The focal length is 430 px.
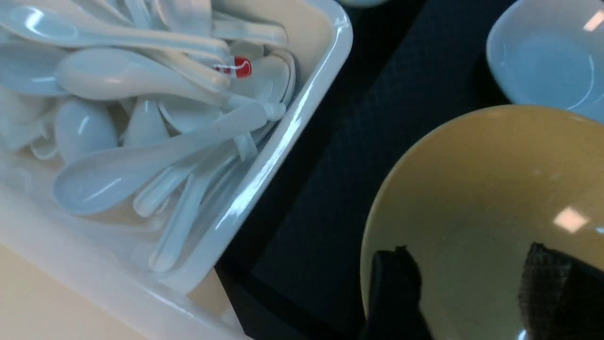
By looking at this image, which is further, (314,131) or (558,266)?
(314,131)

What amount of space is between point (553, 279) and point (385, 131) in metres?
0.258

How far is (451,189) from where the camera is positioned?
1.017 ft

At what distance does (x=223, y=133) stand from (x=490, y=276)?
22.6cm

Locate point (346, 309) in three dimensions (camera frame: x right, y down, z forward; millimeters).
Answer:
(32, 101, 321)

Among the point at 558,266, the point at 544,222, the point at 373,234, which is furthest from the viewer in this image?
the point at 544,222

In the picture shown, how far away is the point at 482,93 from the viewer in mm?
366

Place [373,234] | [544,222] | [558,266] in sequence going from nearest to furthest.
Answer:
[558,266], [373,234], [544,222]

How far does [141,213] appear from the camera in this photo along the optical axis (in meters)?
0.277

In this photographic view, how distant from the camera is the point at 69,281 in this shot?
18.9 cm

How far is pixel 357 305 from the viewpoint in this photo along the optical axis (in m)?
0.323

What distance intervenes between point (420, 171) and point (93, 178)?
20.8 cm

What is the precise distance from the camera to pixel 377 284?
0.096 m

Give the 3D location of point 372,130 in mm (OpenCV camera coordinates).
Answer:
(57, -37, 354)

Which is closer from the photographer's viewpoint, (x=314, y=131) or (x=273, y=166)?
(x=273, y=166)

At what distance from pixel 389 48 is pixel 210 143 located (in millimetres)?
182

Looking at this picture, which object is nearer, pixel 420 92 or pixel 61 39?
pixel 61 39

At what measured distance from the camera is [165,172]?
0.289 metres

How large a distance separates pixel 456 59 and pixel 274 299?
254mm

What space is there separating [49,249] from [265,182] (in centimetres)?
11.5

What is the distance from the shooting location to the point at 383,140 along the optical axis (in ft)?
1.155

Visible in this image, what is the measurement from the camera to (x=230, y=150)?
30.9 centimetres

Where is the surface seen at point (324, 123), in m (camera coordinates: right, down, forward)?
(0.017, -0.043, 0.353)
